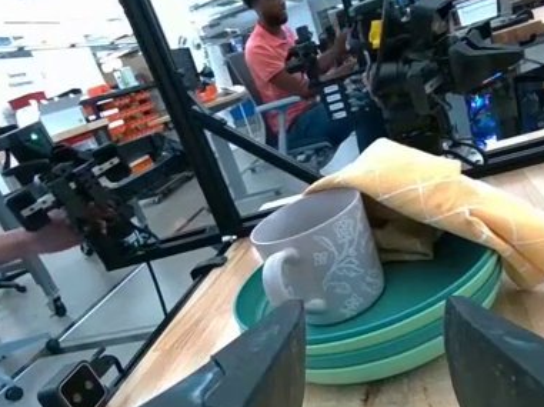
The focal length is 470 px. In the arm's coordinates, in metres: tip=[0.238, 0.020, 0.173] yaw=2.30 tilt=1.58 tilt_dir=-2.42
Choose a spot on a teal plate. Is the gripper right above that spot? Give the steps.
Teal plate: pixel (421, 282)
Where the gripper would land: below the picture
Offset right in the picture: about 0.032 m
Offset up in the picture: about 0.283 m
Picture right, in the arm's axes = (cos(yaw), sin(yaw)) = (cos(2.30), sin(2.30)) = (-0.666, 0.746)
Picture up, in the arm's axes = (-sin(yaw), cos(yaw)) = (-0.746, -0.666)
Move = offset right * picture right + offset up * picture up = 0.032 * (-0.666, 0.746) + 0.283 * (-0.746, -0.666) = (-0.232, -0.165) m
New position = tip + move = (0.238, 0.020) + (-0.232, -0.165) = (0.006, -0.145) m
Length of the move = sqrt((-0.232)^2 + (-0.165)^2) = 0.285 m
Lined up (within 0.02 m)? 0.285 >= 0.02, so no
